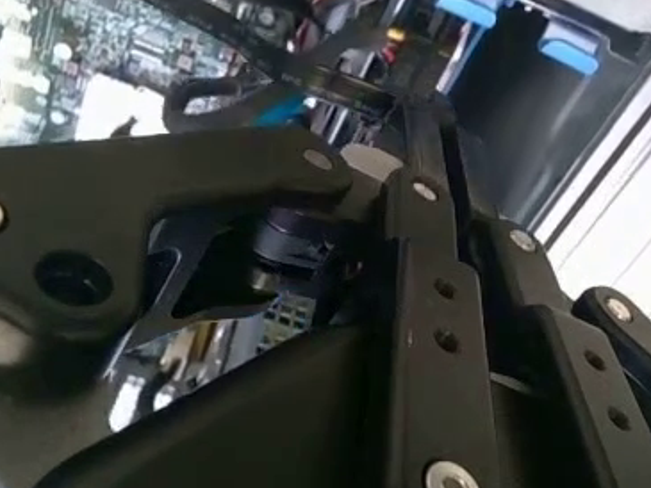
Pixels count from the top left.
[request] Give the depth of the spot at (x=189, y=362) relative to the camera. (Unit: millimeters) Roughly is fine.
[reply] I'd estimate 461 mm.
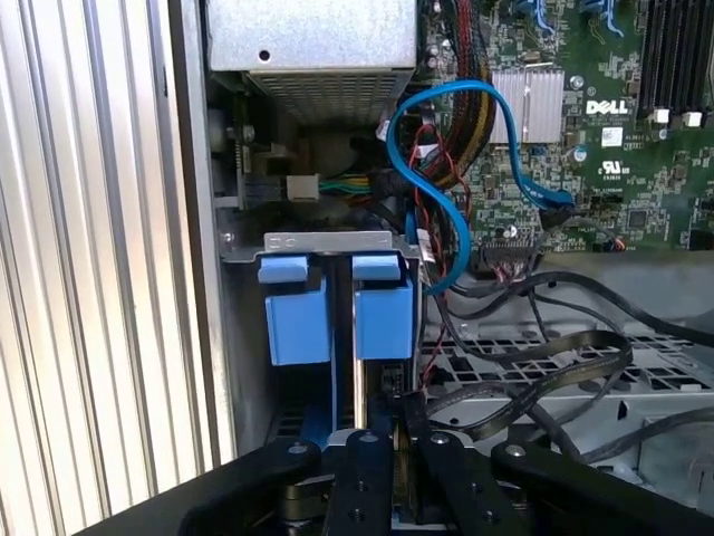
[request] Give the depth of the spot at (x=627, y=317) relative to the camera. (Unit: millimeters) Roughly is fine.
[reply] I'd estimate 314 mm.
